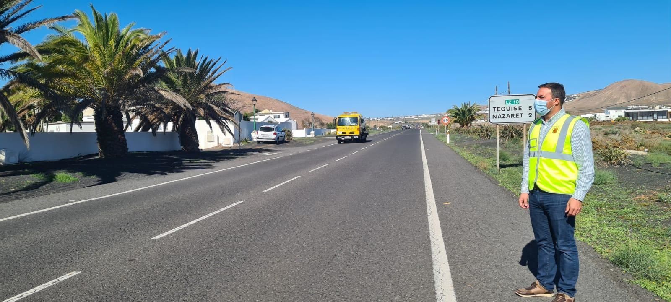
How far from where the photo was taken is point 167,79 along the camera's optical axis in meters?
23.5

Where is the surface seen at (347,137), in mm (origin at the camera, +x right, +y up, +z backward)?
(1101, 1217, -41094)

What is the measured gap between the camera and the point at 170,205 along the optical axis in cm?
906

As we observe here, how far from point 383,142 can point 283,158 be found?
778 inches

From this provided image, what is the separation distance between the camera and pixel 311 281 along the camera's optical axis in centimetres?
457

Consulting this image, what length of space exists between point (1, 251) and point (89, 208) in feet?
10.6

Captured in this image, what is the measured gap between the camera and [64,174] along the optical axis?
14.0 metres

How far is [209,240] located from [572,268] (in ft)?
14.6

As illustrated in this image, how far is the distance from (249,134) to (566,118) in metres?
39.7

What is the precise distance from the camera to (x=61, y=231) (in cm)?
686

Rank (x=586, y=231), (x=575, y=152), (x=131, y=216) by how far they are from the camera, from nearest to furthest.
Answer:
(x=575, y=152) < (x=586, y=231) < (x=131, y=216)

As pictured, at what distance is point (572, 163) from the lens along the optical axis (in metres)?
3.89

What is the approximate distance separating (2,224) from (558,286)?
27.4 ft

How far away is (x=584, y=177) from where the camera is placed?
3789 mm

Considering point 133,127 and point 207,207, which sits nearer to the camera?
point 207,207

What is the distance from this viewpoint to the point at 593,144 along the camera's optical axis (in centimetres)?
1842

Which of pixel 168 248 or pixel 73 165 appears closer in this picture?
pixel 168 248

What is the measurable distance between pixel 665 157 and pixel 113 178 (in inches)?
746

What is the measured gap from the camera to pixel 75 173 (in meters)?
14.6

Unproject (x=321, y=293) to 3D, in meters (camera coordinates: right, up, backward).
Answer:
(-0.13, -1.36, -4.25)

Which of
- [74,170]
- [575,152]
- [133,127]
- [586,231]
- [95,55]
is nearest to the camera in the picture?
[575,152]

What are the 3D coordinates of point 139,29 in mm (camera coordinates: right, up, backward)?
(-8842, 5468, -20156)

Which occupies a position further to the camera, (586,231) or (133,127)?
(133,127)
